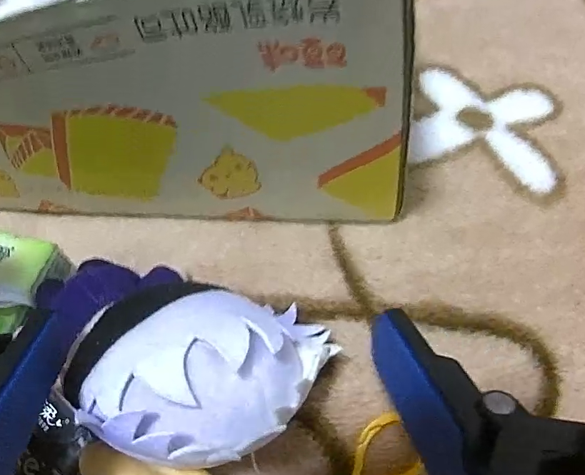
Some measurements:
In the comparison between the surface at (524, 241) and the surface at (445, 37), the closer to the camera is the surface at (524, 241).
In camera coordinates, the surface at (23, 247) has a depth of 0.158 m.
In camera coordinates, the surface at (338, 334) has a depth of 0.151 m.
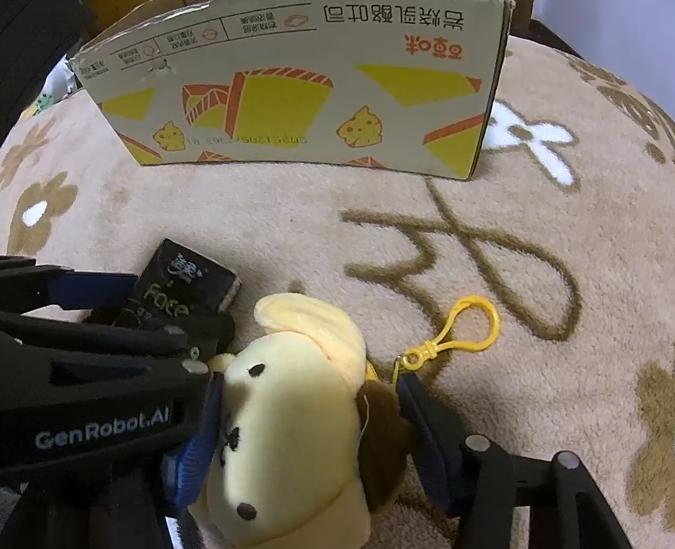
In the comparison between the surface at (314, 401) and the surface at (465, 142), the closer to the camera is the surface at (314, 401).
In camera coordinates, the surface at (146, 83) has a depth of 0.143 m.
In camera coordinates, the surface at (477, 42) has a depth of 0.101 m.
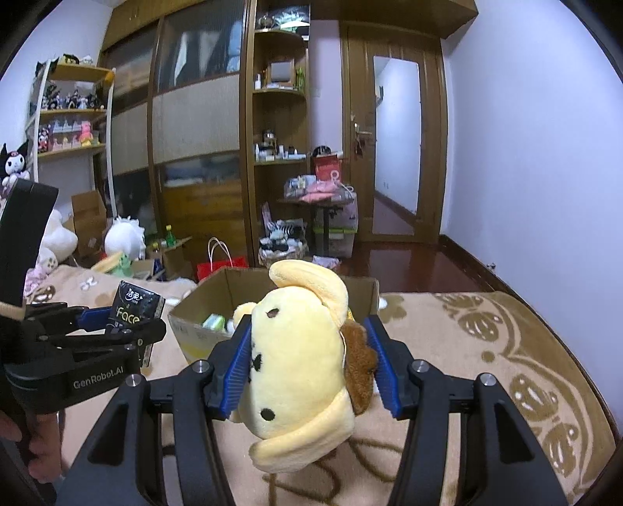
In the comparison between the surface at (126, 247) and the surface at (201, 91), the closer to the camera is the surface at (126, 247).
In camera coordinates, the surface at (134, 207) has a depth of 1.473 m.
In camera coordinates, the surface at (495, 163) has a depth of 1.127 m.
